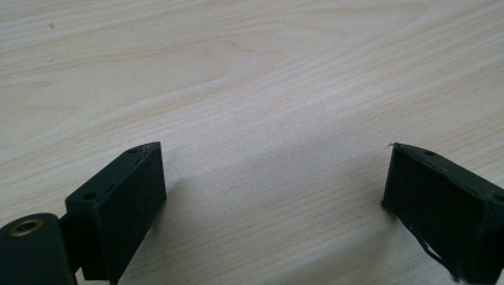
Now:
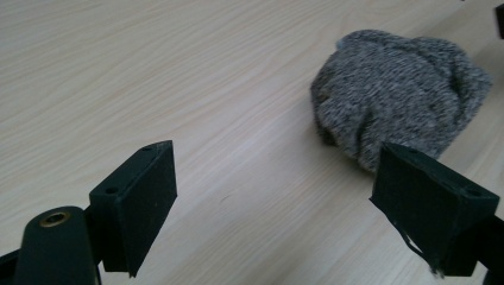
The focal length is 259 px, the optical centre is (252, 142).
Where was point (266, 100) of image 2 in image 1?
out of view
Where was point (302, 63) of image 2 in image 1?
out of view
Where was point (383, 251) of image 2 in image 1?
out of view
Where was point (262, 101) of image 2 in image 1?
out of view
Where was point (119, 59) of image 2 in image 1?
out of view
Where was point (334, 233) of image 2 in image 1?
out of view
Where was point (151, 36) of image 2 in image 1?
out of view
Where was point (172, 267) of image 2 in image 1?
[450, 129]
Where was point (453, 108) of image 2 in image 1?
out of view
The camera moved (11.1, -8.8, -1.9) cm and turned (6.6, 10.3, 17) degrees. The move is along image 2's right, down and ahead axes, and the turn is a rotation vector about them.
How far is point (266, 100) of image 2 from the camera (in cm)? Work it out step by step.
Match in image 1: out of view, so can't triangulate
Estimated depth ≈ 22.4 cm
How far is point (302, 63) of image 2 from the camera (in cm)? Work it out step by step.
Match in image 1: out of view, so can't triangulate
Estimated depth ≈ 25.2 cm
